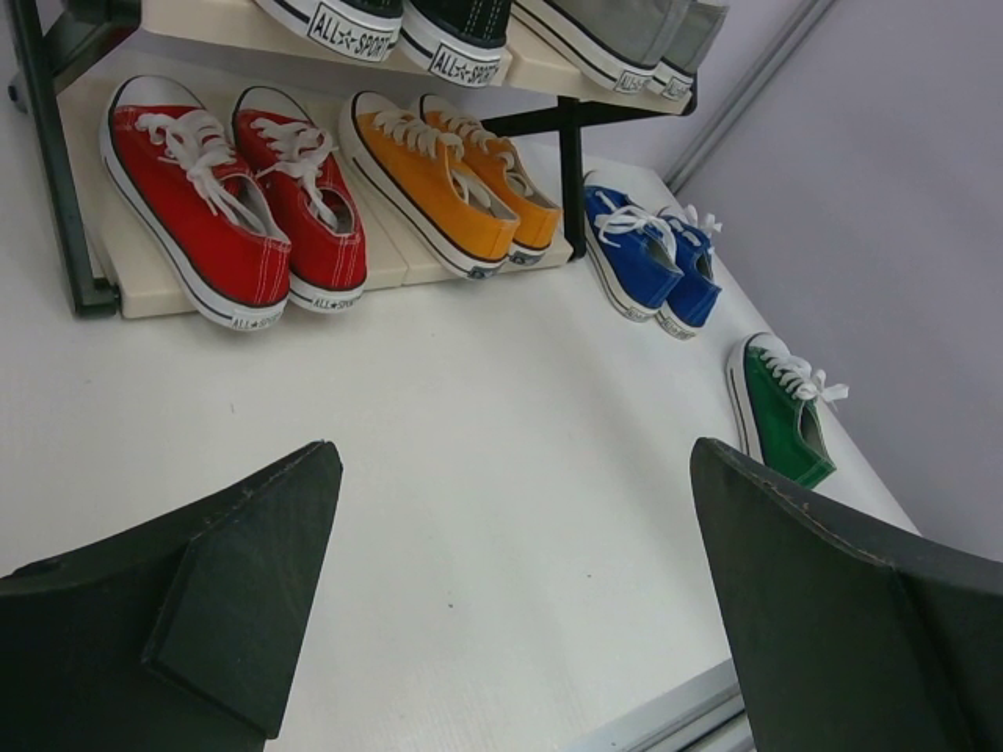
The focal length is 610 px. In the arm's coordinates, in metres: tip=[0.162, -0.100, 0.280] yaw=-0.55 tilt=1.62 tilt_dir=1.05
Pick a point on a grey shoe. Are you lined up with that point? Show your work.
Grey shoe: pixel (618, 39)
Spot straight below the gripper: (285, 719)
Error right in the picture: about 0.077 m
Error up in the picture: about 0.393 m
Picture right, in the arm's axes = (cos(yaw), sin(yaw)) = (cos(-0.55), sin(-0.55)) = (0.853, -0.523)
Picture up, in the arm's axes = (-sin(yaw), cos(yaw)) = (0.523, 0.853)
Move = error right * picture right + error up * picture up = 0.077 * (0.853, -0.523) + 0.393 * (0.523, 0.853) = (0.271, 0.295) m
Goal = tip + move = (0.162, -0.100) + (0.271, 0.295) = (0.433, 0.195) m
Distance to move = sqrt(0.271^2 + 0.295^2) = 0.401 m
Lined up (within 0.02 m)? 0.401 >= 0.02, so no
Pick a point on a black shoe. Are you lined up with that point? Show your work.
Black shoe: pixel (455, 38)
Spot straight below the gripper: (285, 719)
Error right in the picture: about -0.036 m, after correcting for the viewing angle (in raw pixels, the point is right of the landing spot)
Error up in the picture: about 0.252 m
Picture right, in the arm's axes = (cos(yaw), sin(yaw)) = (cos(-0.55), sin(-0.55)) = (0.853, -0.523)
Picture up, in the arm's axes = (-sin(yaw), cos(yaw)) = (0.523, 0.853)
Move = error right * picture right + error up * picture up = -0.036 * (0.853, -0.523) + 0.252 * (0.523, 0.853) = (0.101, 0.234) m
Goal = tip + move = (0.162, -0.100) + (0.101, 0.234) = (0.263, 0.134) m
Distance to move = sqrt(0.101^2 + 0.234^2) = 0.255 m
Lined up (within 0.02 m)? 0.255 >= 0.02, so no
